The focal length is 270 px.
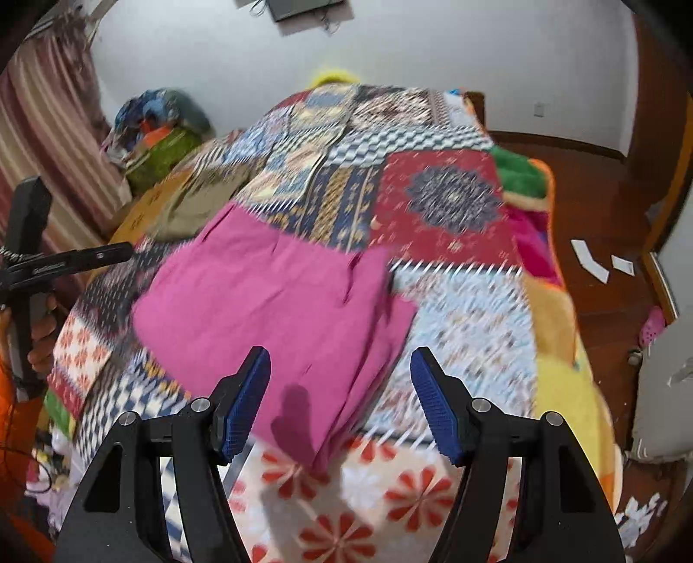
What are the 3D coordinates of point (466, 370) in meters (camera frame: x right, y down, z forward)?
(0.087, 0.057, 0.163)

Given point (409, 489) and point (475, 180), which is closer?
point (409, 489)

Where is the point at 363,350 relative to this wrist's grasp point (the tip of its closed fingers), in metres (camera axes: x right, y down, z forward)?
(0.014, 0.002, 0.032)

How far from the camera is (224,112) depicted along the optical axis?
136.3 cm

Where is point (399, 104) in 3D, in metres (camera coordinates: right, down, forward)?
(0.132, -0.395, 0.470)

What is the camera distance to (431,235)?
26.2 centimetres

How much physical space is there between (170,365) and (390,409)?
163 millimetres

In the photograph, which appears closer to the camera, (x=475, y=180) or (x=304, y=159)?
(x=475, y=180)

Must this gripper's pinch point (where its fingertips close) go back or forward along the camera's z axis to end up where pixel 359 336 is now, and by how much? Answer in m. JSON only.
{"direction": "forward", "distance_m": 0.038}

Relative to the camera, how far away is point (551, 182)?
273 millimetres

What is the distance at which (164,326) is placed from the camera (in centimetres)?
18.8

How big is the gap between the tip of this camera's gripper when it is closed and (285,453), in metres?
0.064

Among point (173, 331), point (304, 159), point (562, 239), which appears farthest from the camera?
point (562, 239)

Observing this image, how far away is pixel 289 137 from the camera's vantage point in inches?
23.07

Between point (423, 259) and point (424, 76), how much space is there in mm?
1444

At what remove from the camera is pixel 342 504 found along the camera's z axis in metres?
0.113

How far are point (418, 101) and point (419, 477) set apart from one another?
0.621m

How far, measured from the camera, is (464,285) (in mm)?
216

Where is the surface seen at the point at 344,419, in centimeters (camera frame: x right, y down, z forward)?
(0.3, 7.5, 13.8)

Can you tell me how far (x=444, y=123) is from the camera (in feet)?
1.279

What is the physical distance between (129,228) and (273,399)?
0.963m

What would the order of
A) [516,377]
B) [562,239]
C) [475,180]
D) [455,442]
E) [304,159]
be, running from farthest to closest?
[562,239]
[304,159]
[475,180]
[516,377]
[455,442]

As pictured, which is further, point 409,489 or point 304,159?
point 304,159

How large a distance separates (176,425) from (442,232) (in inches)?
10.69

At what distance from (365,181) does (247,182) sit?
0.908ft

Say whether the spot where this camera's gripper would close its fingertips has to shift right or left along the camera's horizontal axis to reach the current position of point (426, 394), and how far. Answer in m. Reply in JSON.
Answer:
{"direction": "right", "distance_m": 0.032}

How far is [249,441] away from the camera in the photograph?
0.136m
